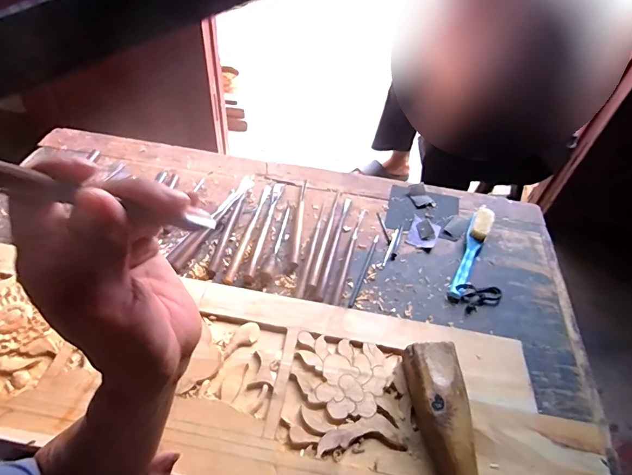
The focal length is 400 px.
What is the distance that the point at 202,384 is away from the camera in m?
0.518

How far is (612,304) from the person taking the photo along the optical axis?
1165mm

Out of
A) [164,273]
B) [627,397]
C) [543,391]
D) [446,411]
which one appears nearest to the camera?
[164,273]

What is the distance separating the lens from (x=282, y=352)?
1.815ft

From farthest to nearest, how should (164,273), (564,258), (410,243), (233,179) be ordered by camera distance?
(564,258), (233,179), (410,243), (164,273)

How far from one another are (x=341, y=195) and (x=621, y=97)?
0.949 m

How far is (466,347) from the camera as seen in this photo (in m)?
0.579

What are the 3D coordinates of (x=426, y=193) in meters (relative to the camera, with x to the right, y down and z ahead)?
(0.237, -0.094, 0.866)

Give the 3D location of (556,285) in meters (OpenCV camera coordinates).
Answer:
(0.434, 0.086, 0.727)

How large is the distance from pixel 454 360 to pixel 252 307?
29.0cm

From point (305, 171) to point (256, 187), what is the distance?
12.4 cm

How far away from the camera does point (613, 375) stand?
1.100 m

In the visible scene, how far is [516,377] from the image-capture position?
0.553 m

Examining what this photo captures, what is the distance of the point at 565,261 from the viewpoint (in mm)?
1295

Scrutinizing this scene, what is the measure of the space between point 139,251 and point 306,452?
34.3cm

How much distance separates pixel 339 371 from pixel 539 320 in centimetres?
36.9

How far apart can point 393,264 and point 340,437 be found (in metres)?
0.330

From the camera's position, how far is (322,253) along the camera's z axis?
733mm

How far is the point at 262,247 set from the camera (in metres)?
0.737

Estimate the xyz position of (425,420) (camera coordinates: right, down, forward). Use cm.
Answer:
(13.6, 22.6, 49.8)

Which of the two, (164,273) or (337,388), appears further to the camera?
(337,388)

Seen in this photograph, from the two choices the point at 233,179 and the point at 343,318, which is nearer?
the point at 343,318

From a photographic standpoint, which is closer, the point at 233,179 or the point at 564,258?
the point at 233,179
